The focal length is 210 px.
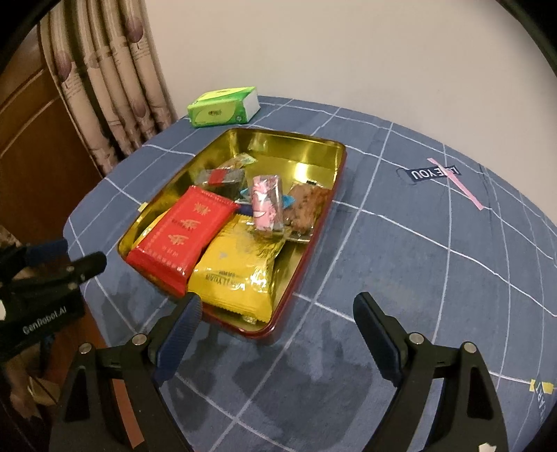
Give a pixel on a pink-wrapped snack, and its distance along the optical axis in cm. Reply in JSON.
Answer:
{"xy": [266, 201], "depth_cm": 17.1}

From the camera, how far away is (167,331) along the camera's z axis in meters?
0.071

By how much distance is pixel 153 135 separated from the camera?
2.435 feet

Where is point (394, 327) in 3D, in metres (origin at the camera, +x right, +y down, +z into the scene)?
(0.048, 0.038, 0.074)

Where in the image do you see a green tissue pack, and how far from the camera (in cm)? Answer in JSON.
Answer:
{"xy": [223, 107], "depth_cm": 36.9}

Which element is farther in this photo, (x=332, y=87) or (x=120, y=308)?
(x=332, y=87)

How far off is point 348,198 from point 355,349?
0.174 metres

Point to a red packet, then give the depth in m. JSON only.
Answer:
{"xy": [188, 229], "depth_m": 0.181}

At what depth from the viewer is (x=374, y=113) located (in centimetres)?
39.4

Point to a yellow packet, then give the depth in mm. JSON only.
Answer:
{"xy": [240, 275], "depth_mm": 164}

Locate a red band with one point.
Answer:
(219, 177)

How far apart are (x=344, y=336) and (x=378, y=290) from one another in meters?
0.055

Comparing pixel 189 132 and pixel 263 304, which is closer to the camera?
pixel 263 304

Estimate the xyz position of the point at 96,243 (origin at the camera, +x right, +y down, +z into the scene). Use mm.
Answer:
(-283, 11, 245)

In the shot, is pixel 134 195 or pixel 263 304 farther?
pixel 134 195

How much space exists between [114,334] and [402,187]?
406mm

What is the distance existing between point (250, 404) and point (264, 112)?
511 millimetres

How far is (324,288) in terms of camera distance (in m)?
0.190

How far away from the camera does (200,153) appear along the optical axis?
0.254m

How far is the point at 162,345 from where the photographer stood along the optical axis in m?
0.064

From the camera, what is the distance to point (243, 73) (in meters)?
0.478

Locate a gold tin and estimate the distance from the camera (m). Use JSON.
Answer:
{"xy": [296, 152], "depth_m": 0.286}

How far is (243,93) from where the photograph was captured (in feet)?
1.192
